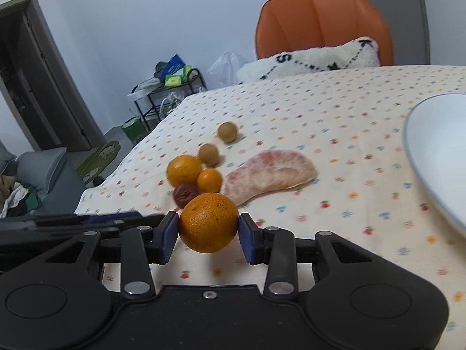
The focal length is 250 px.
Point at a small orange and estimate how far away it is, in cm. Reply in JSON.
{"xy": [209, 180], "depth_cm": 23.8}
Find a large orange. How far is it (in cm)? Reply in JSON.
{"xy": [209, 219], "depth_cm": 12.6}
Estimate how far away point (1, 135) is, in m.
1.610
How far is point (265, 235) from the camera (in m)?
0.100
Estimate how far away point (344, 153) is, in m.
0.222
